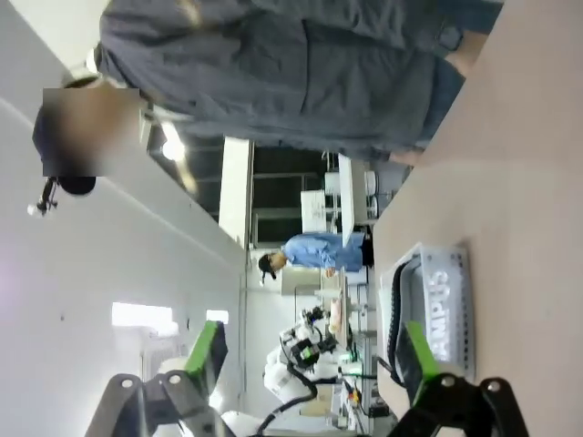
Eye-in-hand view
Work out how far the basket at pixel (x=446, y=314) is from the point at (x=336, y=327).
2094 mm
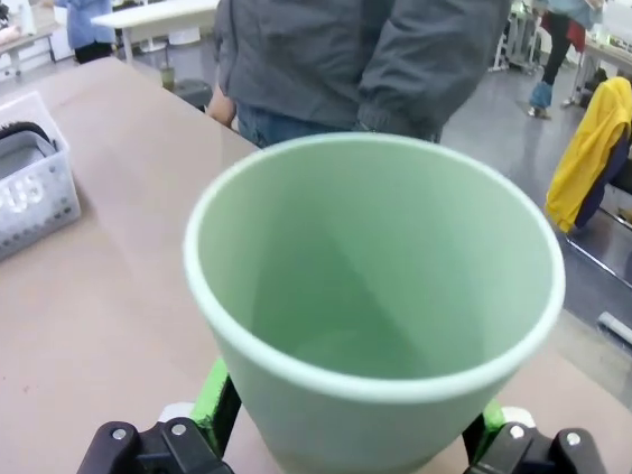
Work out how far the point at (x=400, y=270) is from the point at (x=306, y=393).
79 mm
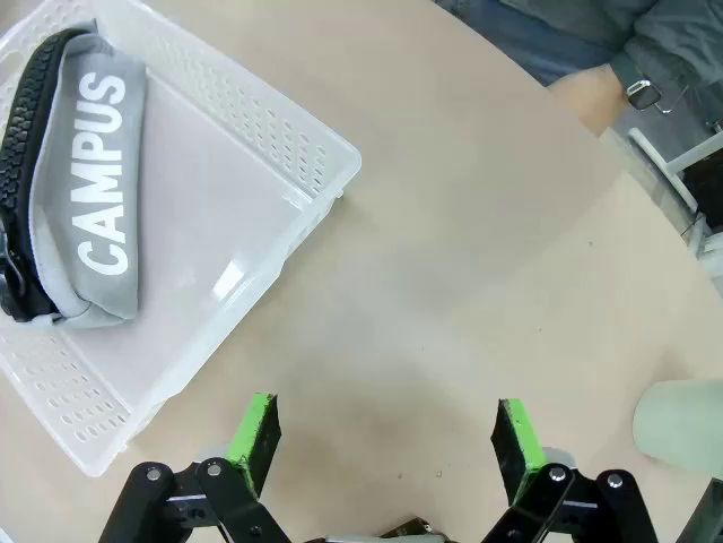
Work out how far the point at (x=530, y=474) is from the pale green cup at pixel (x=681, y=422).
229 mm
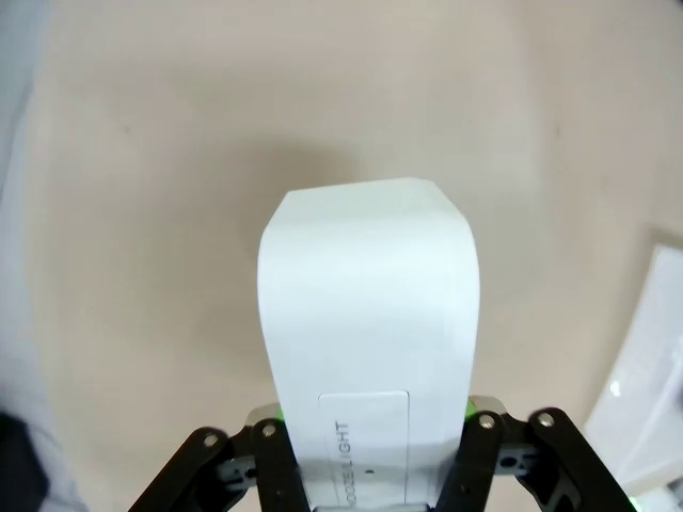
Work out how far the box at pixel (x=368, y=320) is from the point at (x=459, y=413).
35 mm
